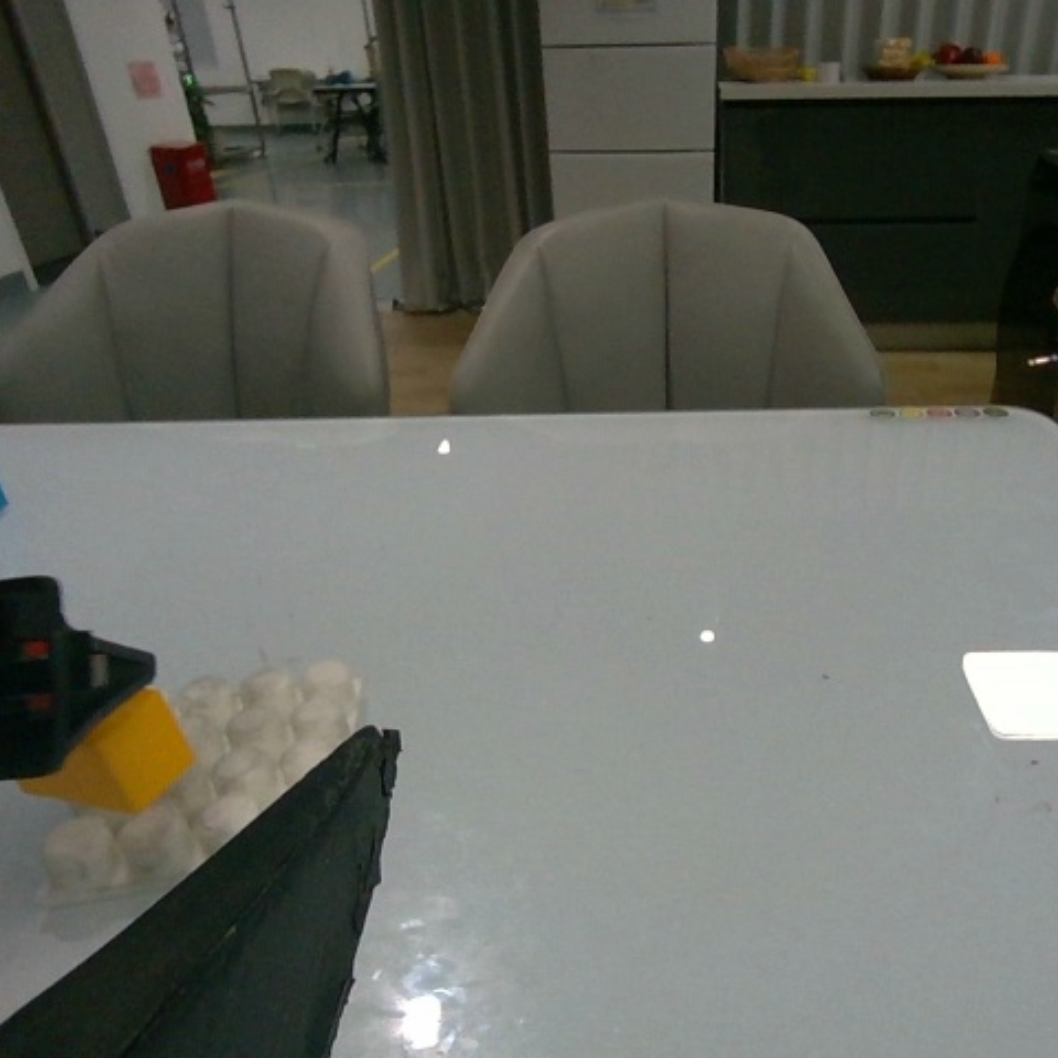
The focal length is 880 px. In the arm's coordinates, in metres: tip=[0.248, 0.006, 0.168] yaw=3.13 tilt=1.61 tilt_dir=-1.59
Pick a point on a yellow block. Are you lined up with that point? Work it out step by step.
Yellow block: pixel (133, 754)
Where the gripper would land if lowered vertically: below the image
Error right in the image ~ -0.226 m
Error up in the image ~ 0.199 m
Image right, in the arm's axes = (cos(yaw), sin(yaw)) = (cos(3.13), sin(3.13)) = (-1.000, 0.012)
Image up, in the arm's axes = (-sin(yaw), cos(yaw)) = (-0.012, -1.000)
Move = error right * image right + error up * image up = -0.226 * (-1.000, 0.012) + 0.199 * (-0.012, -1.000) = (0.224, -0.202) m
Goal = tip + move = (0.248, 0.006) + (0.224, -0.202) = (0.472, -0.196) m
Distance to move = sqrt(0.224**2 + (-0.202)**2) = 0.302 m
Lined up (within 0.02 m)? 0.302 >= 0.02, so no
